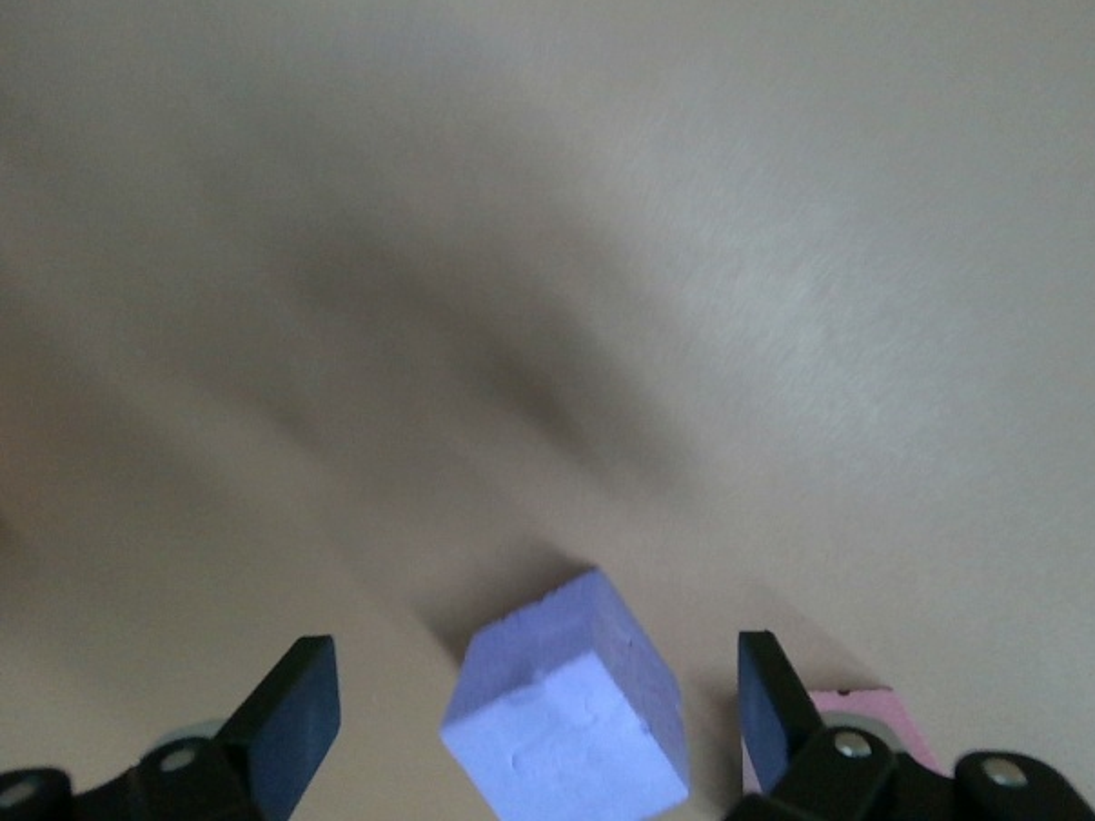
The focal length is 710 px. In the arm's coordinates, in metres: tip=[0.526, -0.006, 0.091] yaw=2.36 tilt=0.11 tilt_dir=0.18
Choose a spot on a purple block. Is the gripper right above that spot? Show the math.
Purple block: at (563, 720)
Where the gripper would land: (568, 498)
Offset right in the picture ≈ 0.002 m
Offset up in the picture ≈ -0.049 m
Picture right, in the arm's axes = (cos(yaw), sin(yaw)) = (cos(2.36), sin(2.36)) = (-0.710, 0.704)
Picture up, in the arm's axes = (-sin(yaw), cos(yaw)) = (-0.704, -0.710)
Move = offset right × picture right + offset up × picture up = 0.002 × (-0.710, 0.704) + (-0.049) × (-0.704, -0.710) = (0.033, 0.036) m
Target = tip + move = (0.526, -0.006) + (0.033, 0.036) = (0.559, 0.030) m
Length of the move = √(0.033² + 0.036²) = 0.049 m
Lined up (within 0.02 m)? 0.049 ≥ 0.02, so no
